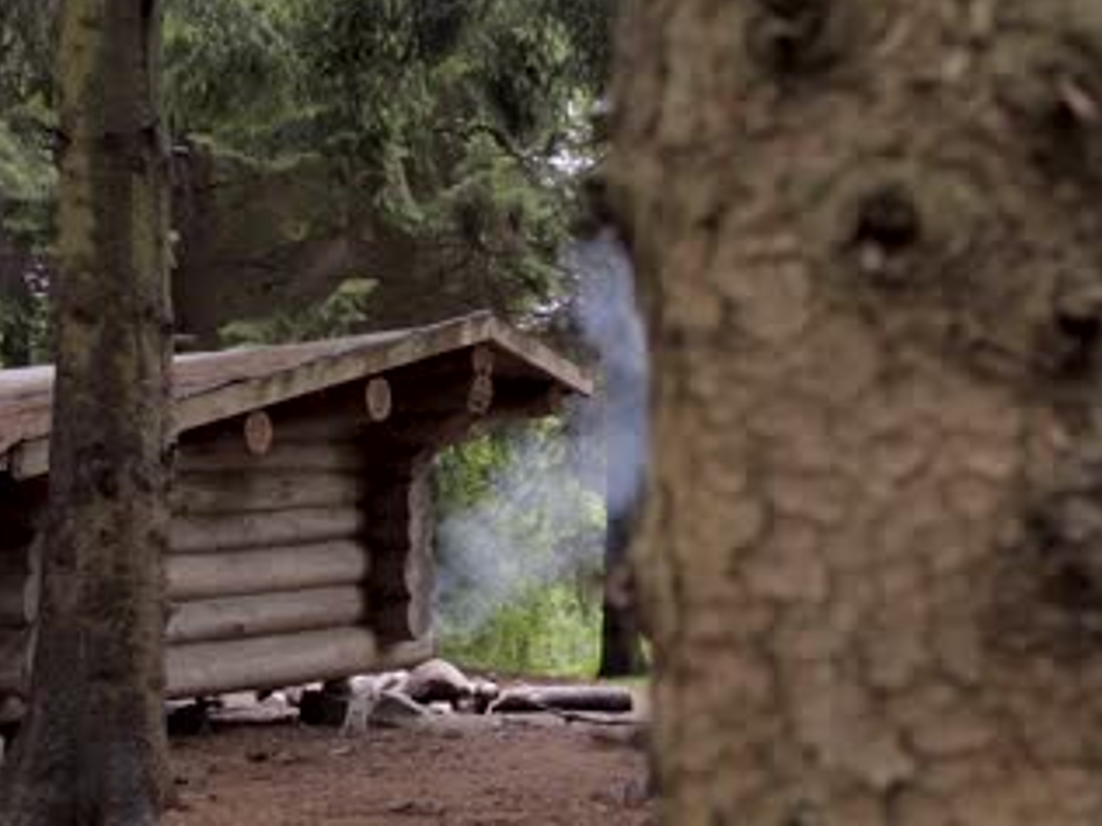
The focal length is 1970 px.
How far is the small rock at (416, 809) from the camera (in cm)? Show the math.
Opposite edges: (387, 809), (446, 809)
Physical size: about 27.8 cm
Size in the image = 446 - 387 = 59 px
Depth = focal length * physical size / size in the image = 1970 * 27.8 / 59 = 928.2 cm
